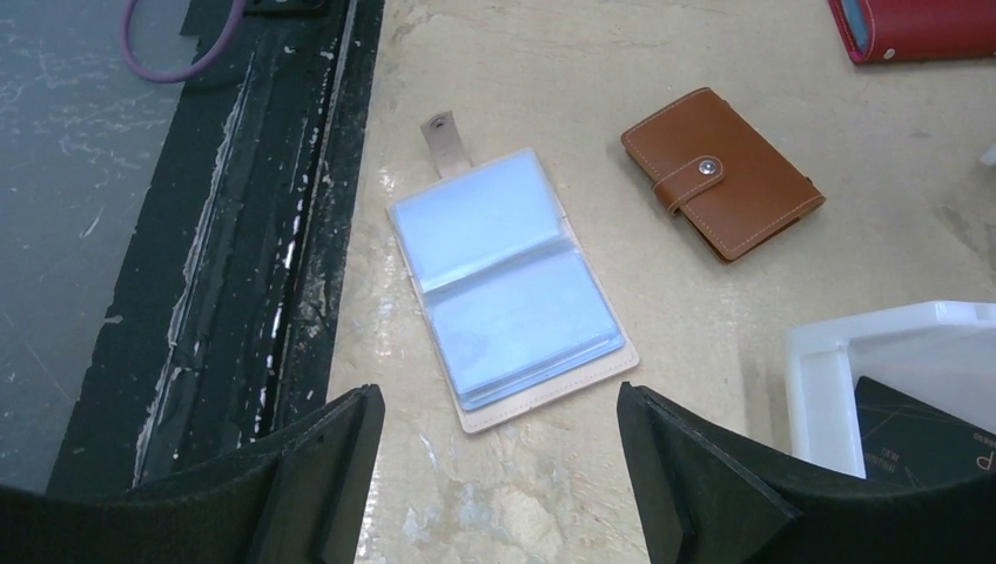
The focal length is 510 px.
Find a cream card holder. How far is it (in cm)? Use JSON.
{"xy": [530, 337], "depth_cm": 28.5}
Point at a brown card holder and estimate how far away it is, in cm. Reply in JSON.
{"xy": [724, 176], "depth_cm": 29.7}
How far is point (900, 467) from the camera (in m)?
0.252
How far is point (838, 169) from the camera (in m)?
0.321
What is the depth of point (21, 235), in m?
0.340
